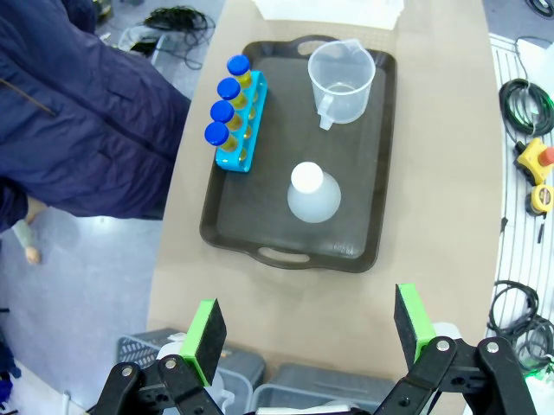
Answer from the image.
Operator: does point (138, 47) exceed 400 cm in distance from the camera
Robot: no
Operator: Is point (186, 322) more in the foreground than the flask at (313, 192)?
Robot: no
